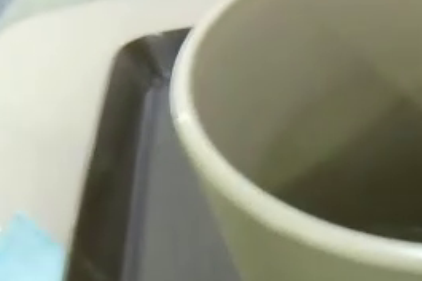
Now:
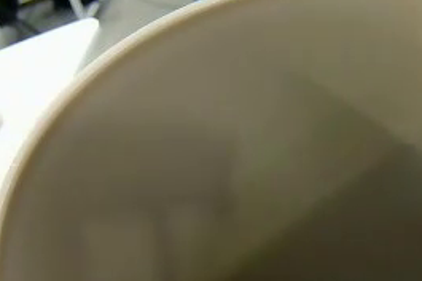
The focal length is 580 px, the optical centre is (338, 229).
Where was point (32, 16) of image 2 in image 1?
out of view
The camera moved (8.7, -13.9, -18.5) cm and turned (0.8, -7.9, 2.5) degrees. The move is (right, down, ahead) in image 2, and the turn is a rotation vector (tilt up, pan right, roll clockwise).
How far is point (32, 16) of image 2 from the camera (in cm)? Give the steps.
In image 1: out of view, so can't triangulate
Depth: about 282.4 cm
